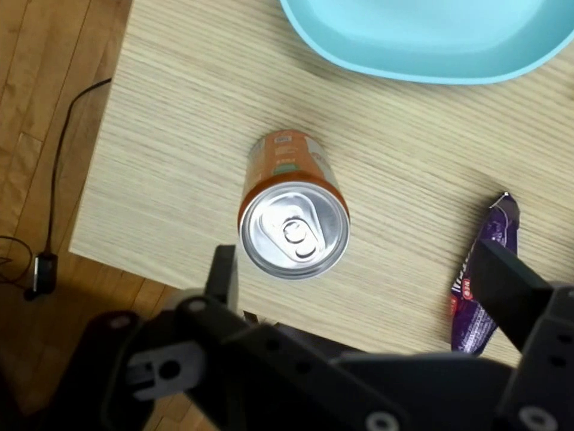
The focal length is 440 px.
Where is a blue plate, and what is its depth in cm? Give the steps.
Position in the image: (437, 38)
Edge pixels: (304, 42), (570, 42)
Span in pixels = 570 - 304 = 266 px
Real span: about 15.6 cm
Distance = focal length * real span / span in pixels = 440 * 15.6 / 266 = 25.8 cm
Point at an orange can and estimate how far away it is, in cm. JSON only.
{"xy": [293, 227], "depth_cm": 21.1}
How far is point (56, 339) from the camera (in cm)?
128.3
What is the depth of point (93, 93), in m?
1.007
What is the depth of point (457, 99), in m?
0.291
